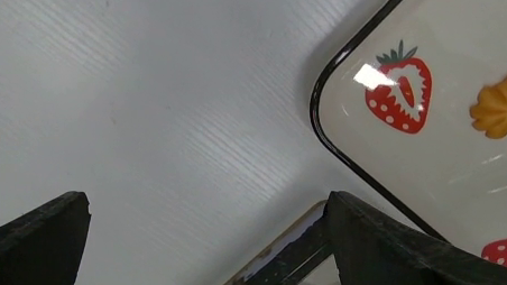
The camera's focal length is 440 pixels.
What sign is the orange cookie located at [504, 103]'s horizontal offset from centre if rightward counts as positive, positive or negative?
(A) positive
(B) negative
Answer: (A) positive
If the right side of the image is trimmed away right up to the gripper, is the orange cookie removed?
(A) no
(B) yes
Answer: (B) yes
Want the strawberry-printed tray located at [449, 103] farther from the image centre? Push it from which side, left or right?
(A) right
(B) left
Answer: (B) left
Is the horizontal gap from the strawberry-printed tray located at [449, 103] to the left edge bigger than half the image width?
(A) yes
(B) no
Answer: (A) yes
